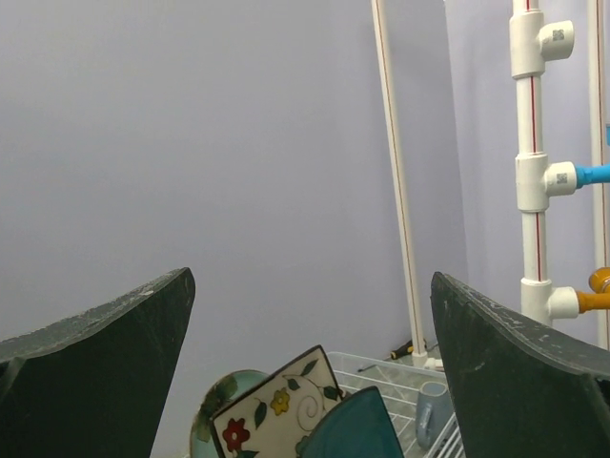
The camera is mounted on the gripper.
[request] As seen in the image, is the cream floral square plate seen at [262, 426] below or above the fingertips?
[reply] Below.
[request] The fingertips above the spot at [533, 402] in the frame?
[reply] Yes.
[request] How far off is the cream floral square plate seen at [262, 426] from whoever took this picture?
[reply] 52.4 centimeters.
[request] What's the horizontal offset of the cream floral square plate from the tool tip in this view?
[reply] Left: 7.8 centimeters.
